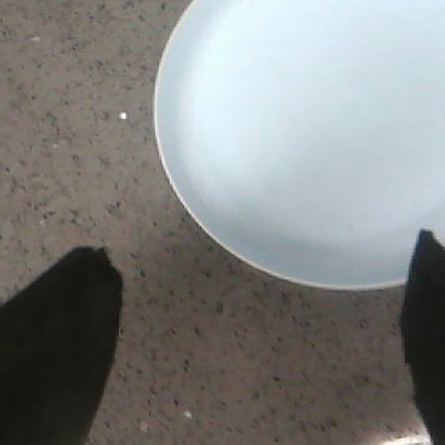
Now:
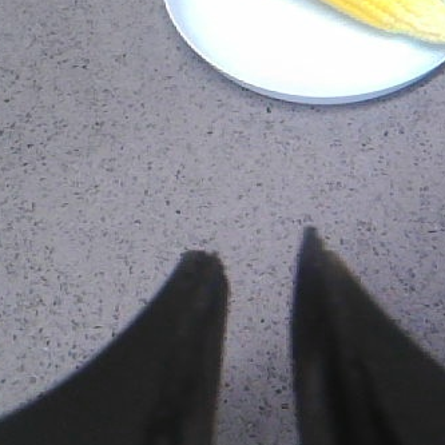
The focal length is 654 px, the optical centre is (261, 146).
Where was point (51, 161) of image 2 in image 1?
hidden
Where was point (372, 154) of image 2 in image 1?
hidden
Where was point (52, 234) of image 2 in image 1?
out of view
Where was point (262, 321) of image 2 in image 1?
out of view
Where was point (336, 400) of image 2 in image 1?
on the gripper
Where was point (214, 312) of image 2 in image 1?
on the gripper
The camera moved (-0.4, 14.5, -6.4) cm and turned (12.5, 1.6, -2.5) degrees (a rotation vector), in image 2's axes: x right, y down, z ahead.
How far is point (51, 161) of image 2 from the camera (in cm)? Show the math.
In image 1: hidden, so can't triangulate
Estimated depth ≈ 33.4 cm
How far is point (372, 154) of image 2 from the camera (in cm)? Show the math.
In image 1: hidden, so can't triangulate
Estimated depth ≈ 32.5 cm
